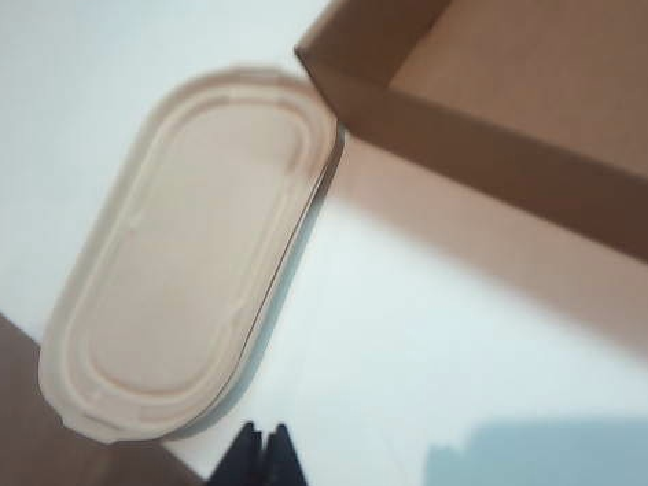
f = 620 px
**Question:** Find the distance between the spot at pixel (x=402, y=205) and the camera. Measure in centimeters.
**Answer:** About 28.3 centimetres from the camera.

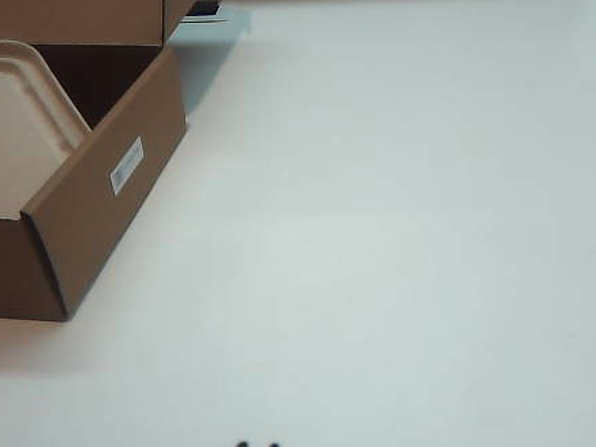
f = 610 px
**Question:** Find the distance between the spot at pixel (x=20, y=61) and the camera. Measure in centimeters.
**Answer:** About 40.9 centimetres from the camera.

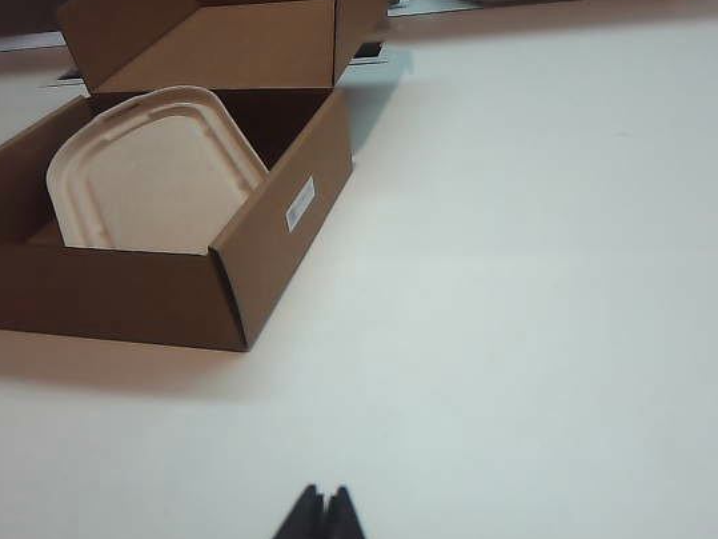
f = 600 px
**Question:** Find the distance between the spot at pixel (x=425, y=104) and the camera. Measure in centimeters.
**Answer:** About 51.4 centimetres from the camera.

